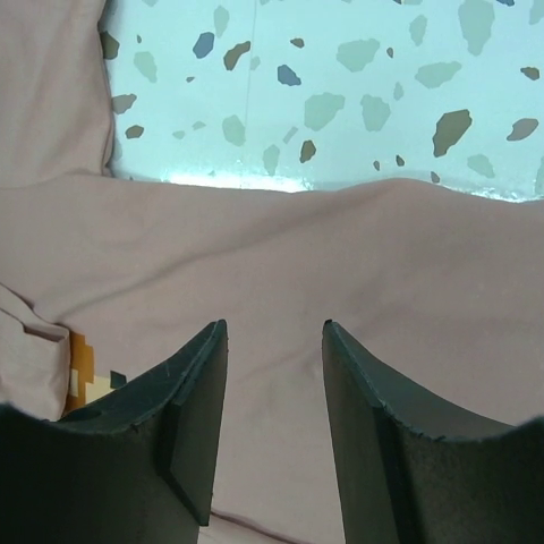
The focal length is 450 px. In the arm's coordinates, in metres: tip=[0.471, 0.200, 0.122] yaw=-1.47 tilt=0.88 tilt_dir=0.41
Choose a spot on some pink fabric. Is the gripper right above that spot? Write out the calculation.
Pink fabric: at (416, 261)
Spot straight below the gripper: (341, 302)
Offset right in the picture ≈ 0.040 m
Offset up in the picture ≈ 0.023 m
Picture right, in the arm's axes = (cos(yaw), sin(yaw)) = (cos(-1.47), sin(-1.47)) = (0.101, -0.995)
Picture up, in the arm's axes = (-sin(yaw), cos(yaw)) = (0.995, 0.101)
Move = offset right * picture right + offset up * picture up = 0.040 * (0.101, -0.995) + 0.023 * (0.995, 0.101) = (0.027, -0.037) m
Goal = tip + move = (0.471, 0.200) + (0.027, -0.037) = (0.498, 0.163) m
Distance to move = sqrt(0.027^2 + (-0.037)^2) = 0.046 m
Lined up (within 0.02 m)? 0.046 >= 0.02, so no
